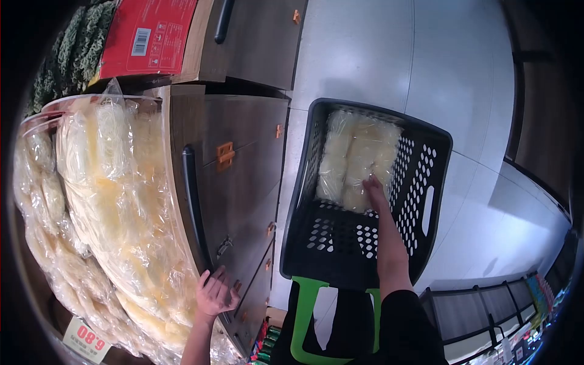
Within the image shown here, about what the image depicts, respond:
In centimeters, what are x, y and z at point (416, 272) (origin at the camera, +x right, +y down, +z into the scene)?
(32.2, 22.9, 39.9)

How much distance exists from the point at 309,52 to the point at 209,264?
0.948m

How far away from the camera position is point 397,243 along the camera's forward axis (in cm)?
40.9

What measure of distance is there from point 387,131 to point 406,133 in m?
0.085

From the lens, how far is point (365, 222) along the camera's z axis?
26.49 inches

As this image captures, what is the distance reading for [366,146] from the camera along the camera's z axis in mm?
666

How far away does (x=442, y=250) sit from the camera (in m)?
0.966

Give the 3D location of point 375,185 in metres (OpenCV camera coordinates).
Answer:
(0.260, -0.010, 0.600)

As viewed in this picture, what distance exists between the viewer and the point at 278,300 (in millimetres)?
1623

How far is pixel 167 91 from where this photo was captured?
171 millimetres

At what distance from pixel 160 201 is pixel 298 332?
0.388 m

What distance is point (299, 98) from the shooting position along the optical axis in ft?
2.779

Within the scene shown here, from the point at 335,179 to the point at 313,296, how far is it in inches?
17.15

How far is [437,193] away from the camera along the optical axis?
0.391 m

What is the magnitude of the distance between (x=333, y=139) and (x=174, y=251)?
60.8 centimetres

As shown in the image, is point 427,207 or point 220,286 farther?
point 427,207

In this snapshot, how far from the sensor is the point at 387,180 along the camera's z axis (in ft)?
2.427

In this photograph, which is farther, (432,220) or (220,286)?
(432,220)

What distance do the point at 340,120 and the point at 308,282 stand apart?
21.47 inches

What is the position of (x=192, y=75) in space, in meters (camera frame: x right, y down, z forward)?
(-0.161, -0.171, 0.211)
